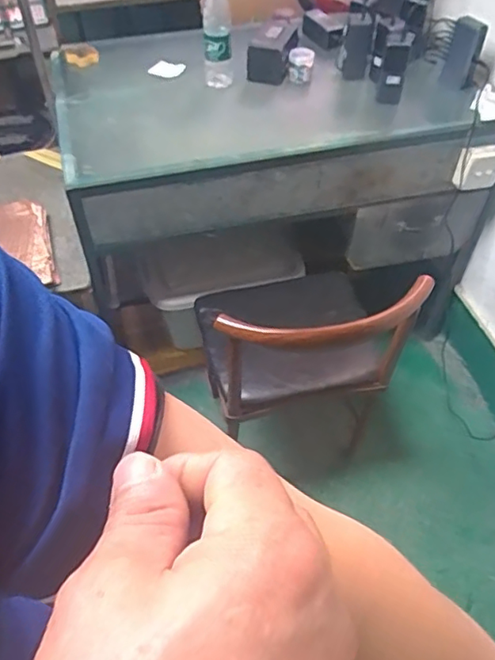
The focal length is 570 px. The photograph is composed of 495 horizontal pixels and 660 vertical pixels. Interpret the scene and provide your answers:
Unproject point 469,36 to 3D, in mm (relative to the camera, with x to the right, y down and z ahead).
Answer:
(475, -627, 1273)

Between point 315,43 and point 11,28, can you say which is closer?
point 315,43

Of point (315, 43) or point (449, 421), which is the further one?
point (449, 421)

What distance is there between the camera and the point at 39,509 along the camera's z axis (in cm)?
18.1

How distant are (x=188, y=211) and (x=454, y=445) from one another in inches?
37.44

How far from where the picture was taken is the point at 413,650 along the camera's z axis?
26.7 centimetres

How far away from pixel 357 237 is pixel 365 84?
0.35m

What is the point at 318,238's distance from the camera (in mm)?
1517

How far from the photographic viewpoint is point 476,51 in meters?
1.26

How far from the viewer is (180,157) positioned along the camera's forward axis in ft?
3.87

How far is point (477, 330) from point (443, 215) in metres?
0.36

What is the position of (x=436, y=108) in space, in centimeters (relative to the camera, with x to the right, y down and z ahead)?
(43.0, -50.0, 133.7)

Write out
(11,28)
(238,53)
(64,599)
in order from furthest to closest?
1. (11,28)
2. (238,53)
3. (64,599)

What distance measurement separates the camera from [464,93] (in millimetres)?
1300

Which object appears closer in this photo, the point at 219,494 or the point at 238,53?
the point at 219,494

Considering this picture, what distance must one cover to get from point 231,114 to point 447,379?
96.8 cm

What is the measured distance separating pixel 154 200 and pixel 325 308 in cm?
46.5

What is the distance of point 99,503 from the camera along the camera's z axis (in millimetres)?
185

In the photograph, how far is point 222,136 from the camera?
121.9 centimetres

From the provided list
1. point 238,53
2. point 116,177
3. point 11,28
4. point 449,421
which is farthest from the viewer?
point 11,28

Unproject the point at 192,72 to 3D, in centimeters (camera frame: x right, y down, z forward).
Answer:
(-12.7, -58.3, 133.6)

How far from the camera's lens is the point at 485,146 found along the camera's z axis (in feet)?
4.14

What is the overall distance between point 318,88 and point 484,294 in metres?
0.67
